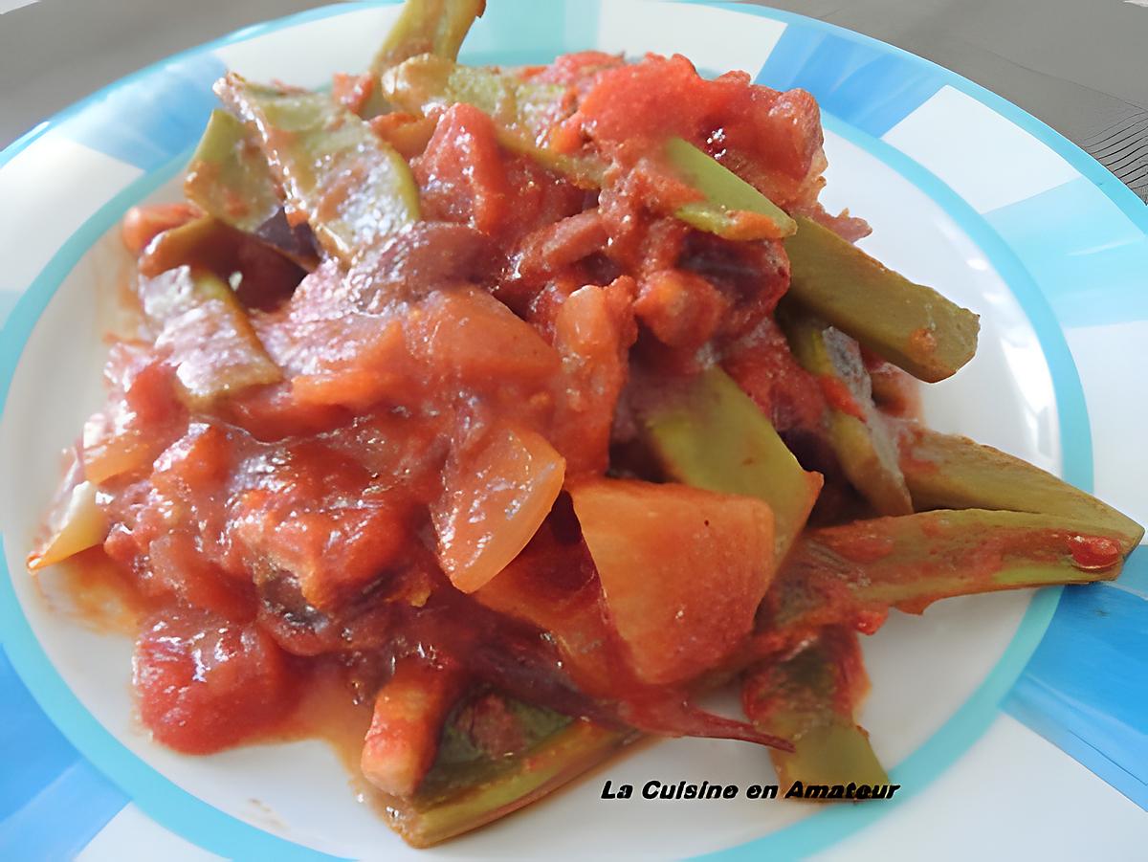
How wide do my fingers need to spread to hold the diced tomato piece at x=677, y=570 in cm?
2.7 centimeters.
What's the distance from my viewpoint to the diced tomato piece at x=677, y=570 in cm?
19.2 centimeters.
